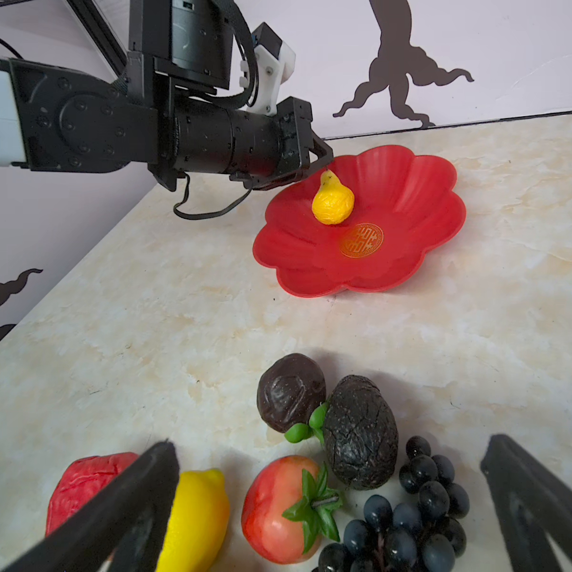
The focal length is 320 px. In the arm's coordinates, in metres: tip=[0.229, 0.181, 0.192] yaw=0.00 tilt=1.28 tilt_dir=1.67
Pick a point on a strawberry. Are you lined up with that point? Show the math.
Strawberry: at (282, 510)
Spot straight below the gripper: (403, 540)
Offset right in the picture: about -0.077 m
Offset up in the picture: about 0.018 m
Picture right, in the arm's axes = (cos(yaw), sin(yaw)) = (cos(0.00), sin(0.00)) = (1.000, 0.000)
Picture up, in the arm's axes = (-sin(yaw), cos(yaw)) = (0.000, 1.000)
Move = offset right * picture right + offset up * picture up = -0.077 * (1.000, 0.000) + 0.018 * (0.000, 1.000) = (-0.077, 0.018) m
New position = tip + move = (0.229, 0.181) + (-0.077, 0.018) = (0.152, 0.199) m
Length of the move = sqrt((-0.077)^2 + 0.018^2) = 0.079 m
Lined up (within 0.02 m)? 0.079 >= 0.02, so no
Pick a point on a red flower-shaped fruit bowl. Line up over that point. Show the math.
Red flower-shaped fruit bowl: at (410, 208)
Spot straight below the gripper: (403, 540)
Offset right in the picture: about 0.055 m
Offset up in the picture: about 0.328 m
Picture right, in the arm's axes = (cos(yaw), sin(yaw)) = (cos(0.00), sin(0.00)) = (1.000, 0.000)
Picture up, in the arm's axes = (-sin(yaw), cos(yaw)) = (0.000, 1.000)
Move = offset right * picture right + offset up * picture up = 0.055 * (1.000, 0.000) + 0.328 * (0.000, 1.000) = (0.055, 0.328) m
New position = tip + move = (0.229, 0.181) + (0.055, 0.328) = (0.284, 0.509) m
Length of the move = sqrt(0.055^2 + 0.328^2) = 0.333 m
Lined up before moving (within 0.02 m)? 0.333 >= 0.02, so no
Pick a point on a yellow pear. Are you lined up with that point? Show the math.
Yellow pear: at (332, 201)
Spot straight below the gripper: (403, 540)
Offset right in the picture: about -0.039 m
Offset up in the picture: about 0.329 m
Picture right, in the arm's axes = (cos(yaw), sin(yaw)) = (cos(0.00), sin(0.00)) = (1.000, 0.000)
Picture up, in the arm's axes = (-sin(yaw), cos(yaw)) = (0.000, 1.000)
Move = offset right * picture right + offset up * picture up = -0.039 * (1.000, 0.000) + 0.329 * (0.000, 1.000) = (-0.039, 0.329) m
New position = tip + move = (0.229, 0.181) + (-0.039, 0.329) = (0.190, 0.510) m
Length of the move = sqrt((-0.039)^2 + 0.329^2) = 0.331 m
Lined up (within 0.02 m)? 0.331 >= 0.02, so no
